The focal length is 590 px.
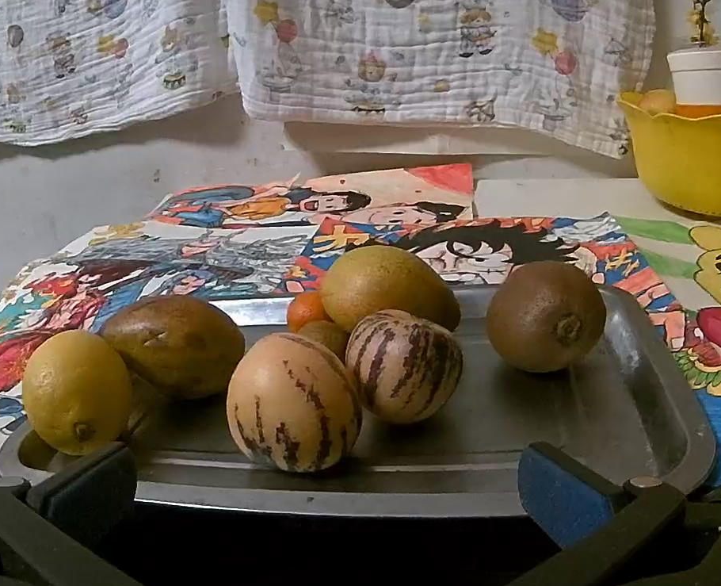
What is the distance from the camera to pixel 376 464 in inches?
9.29

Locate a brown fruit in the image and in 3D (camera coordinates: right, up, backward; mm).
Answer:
[174,343], at (-88, -24, -272)

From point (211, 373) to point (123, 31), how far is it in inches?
23.67

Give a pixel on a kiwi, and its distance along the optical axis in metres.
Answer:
(547, 327), 0.253 metres

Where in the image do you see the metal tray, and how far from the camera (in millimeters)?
(661, 393), 218 millimeters

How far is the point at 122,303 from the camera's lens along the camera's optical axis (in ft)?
1.41

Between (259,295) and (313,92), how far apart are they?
313 mm

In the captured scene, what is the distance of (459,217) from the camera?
0.55 metres

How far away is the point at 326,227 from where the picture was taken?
53.6 cm

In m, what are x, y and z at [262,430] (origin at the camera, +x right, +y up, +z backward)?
(-0.036, -0.051, -0.213)

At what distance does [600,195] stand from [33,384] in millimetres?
533

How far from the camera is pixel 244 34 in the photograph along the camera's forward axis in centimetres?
59.7

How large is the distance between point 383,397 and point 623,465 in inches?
3.87

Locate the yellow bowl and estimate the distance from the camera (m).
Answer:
[717, 163], 0.428 m

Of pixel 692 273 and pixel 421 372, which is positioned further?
pixel 692 273

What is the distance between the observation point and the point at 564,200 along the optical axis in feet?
1.86

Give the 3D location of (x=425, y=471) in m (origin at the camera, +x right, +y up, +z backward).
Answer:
(0.026, -0.071, -0.229)

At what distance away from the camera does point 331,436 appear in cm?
21.5

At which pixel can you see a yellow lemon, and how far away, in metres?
(77,391), 0.233 metres

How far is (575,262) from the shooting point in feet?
1.38

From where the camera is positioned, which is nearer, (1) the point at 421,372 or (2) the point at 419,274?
(1) the point at 421,372

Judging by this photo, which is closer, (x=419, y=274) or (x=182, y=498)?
(x=182, y=498)
